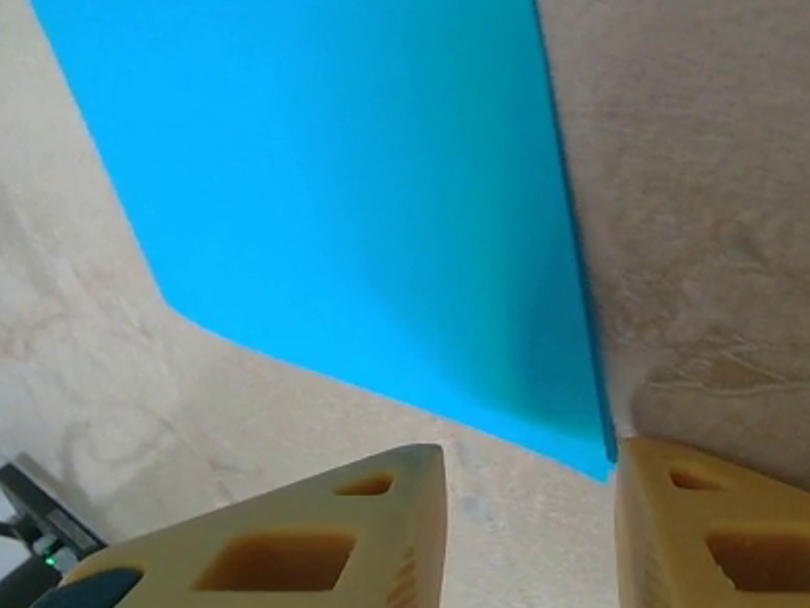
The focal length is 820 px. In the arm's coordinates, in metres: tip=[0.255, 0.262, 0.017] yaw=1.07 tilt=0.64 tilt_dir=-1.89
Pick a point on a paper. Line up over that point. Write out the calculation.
Paper: pixel (284, 44)
Where the gripper would land: (571, 436)
Error right in the picture ~ -0.042 m
Error up in the picture ~ 0.041 m
Picture right, in the arm's axes = (cos(yaw), sin(yaw)) = (cos(1.07), sin(1.07)) = (0.480, 0.877)
Picture up, in the arm's axes = (-sin(yaw), cos(yaw)) = (-0.877, 0.480)
Move = error right * picture right + error up * picture up = -0.042 * (0.480, 0.877) + 0.041 * (-0.877, 0.480) = (-0.056, -0.017) m
Goal = tip + move = (0.255, 0.262) + (-0.056, -0.017) = (0.199, 0.245) m
Distance to move = sqrt((-0.056)**2 + (-0.017)**2) = 0.059 m
Lined up before the move (within 0.02 m)? 0.059 >= 0.02, so no
